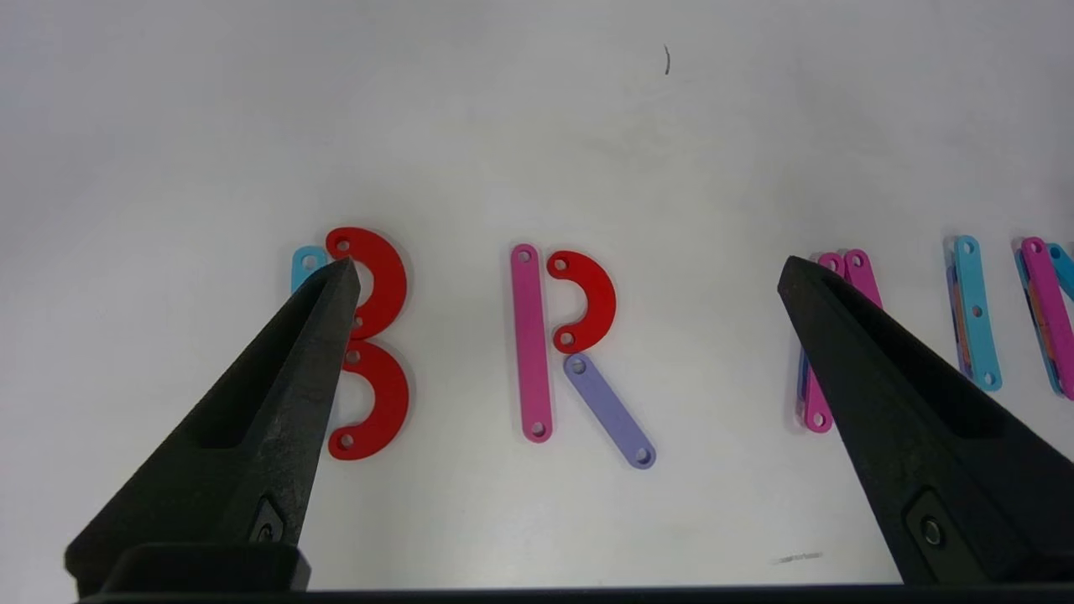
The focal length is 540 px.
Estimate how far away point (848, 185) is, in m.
0.422
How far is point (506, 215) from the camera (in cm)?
37.2
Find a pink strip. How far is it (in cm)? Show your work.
Position in the image: (531, 338)
Edge pixels: (524, 244), (538, 442)
Span in pixels = sqrt((538 - 524)^2 + (442 - 244)^2) = 198 px
Real span: about 13.0 cm
Distance = focal length * real span / span in pixels = 540 * 13.0 / 198 = 35.5 cm
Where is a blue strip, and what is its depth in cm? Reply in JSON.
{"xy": [304, 257], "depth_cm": 33.9}
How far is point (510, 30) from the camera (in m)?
0.403
